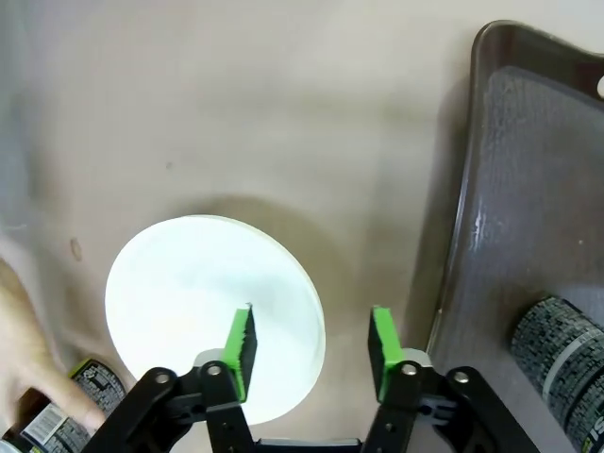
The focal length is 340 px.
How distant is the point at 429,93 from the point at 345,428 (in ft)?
0.730

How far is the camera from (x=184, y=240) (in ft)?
0.516

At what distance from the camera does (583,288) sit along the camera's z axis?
0.173 m

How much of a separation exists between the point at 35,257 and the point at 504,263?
335 millimetres

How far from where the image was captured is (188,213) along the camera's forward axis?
0.194 metres

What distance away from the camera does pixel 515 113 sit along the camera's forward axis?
160 mm

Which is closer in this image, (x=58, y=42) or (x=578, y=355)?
(x=578, y=355)

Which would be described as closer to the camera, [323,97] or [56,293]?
[323,97]

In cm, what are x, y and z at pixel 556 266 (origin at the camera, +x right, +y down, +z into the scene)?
(15.9, 2.1, 17.3)

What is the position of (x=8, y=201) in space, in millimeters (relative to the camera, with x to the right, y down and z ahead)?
(-245, -26, 208)

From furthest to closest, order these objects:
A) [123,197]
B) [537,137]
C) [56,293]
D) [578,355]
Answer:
[56,293], [123,197], [537,137], [578,355]

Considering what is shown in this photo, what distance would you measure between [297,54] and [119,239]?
0.520 feet

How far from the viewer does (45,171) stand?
19.9cm

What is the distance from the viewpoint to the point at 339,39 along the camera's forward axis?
166 mm

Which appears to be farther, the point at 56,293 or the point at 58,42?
the point at 56,293

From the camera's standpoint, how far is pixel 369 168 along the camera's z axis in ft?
0.586

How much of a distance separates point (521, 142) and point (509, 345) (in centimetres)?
12.8

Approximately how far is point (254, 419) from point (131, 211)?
14.4cm

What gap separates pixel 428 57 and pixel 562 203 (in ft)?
0.390

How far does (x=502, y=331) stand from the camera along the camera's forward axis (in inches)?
7.30

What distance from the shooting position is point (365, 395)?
0.206m

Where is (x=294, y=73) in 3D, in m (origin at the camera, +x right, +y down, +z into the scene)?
(-0.004, -0.087, 0.172)

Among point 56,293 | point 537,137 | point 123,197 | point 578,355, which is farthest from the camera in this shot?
point 56,293
